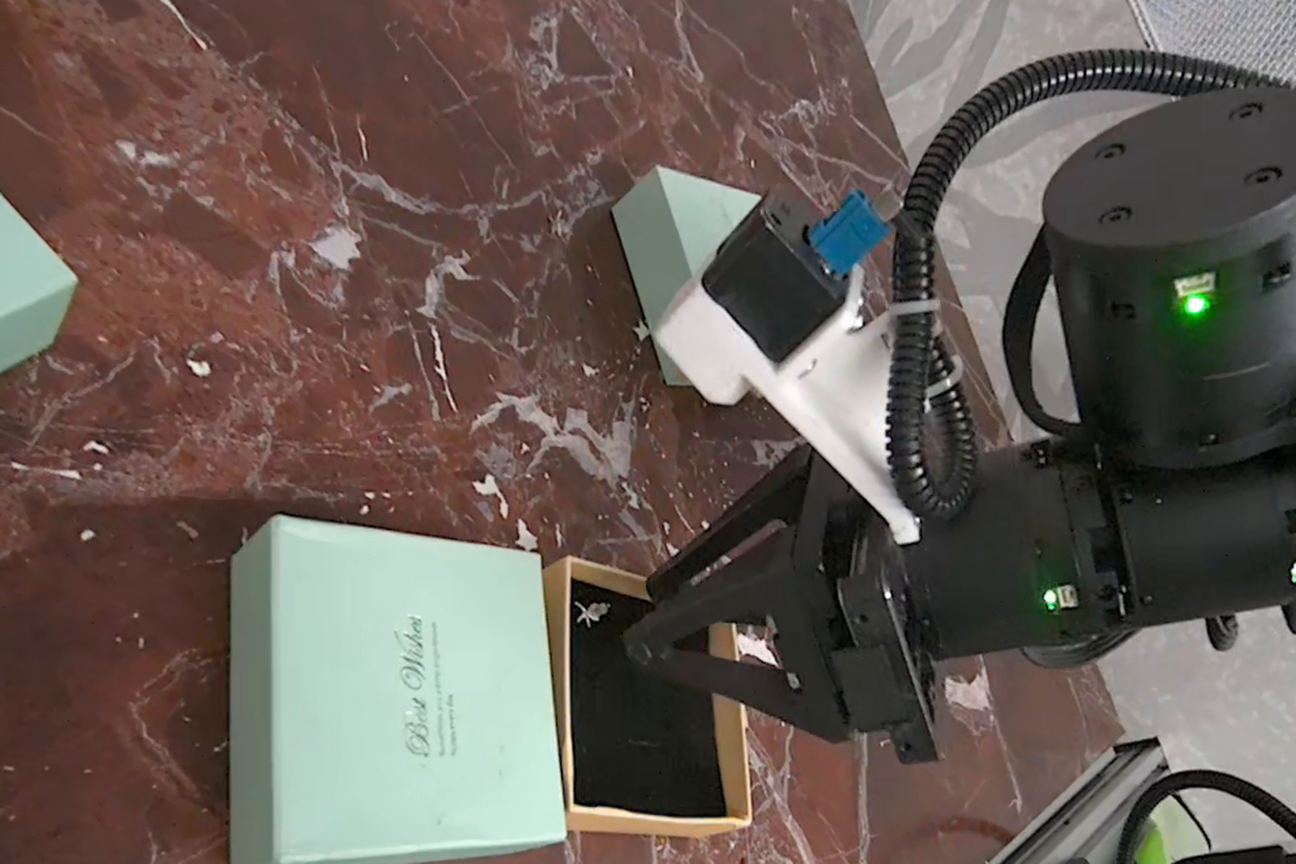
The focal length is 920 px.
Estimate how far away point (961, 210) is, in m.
0.808
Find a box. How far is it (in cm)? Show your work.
Location: (393, 658)
Edge pixels: (232, 702), (548, 671)
Size in the image = sqrt((548 - 232)^2 + (702 - 671)^2) = 318 px
Real size: about 9.4 cm
Distance from the camera = focal length * real size / size in the image = 920 * 9.4 / 318 = 27.2 cm
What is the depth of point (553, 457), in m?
0.389
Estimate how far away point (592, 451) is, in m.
0.406
